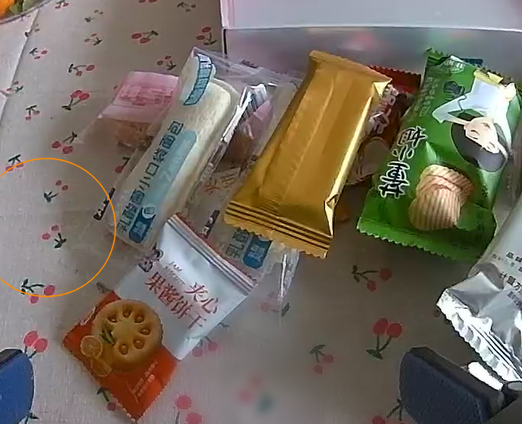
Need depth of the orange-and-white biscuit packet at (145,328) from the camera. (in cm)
approx. 21.3 centimetres

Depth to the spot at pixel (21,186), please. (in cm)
approx. 28.1 centimetres

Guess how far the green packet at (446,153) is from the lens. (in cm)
approx. 22.6 centimetres

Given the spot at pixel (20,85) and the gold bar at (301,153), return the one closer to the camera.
the gold bar at (301,153)

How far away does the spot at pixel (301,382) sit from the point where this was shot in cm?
approx. 21.6 centimetres

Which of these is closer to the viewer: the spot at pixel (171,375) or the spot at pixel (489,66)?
the spot at pixel (171,375)

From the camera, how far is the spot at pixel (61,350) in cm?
approx. 22.7 centimetres

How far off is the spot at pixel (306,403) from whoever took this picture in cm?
approx. 21.1 centimetres

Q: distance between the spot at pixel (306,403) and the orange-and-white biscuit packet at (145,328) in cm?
approx. 6.9 centimetres

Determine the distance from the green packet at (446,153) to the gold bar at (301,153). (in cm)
approx. 6.1 centimetres

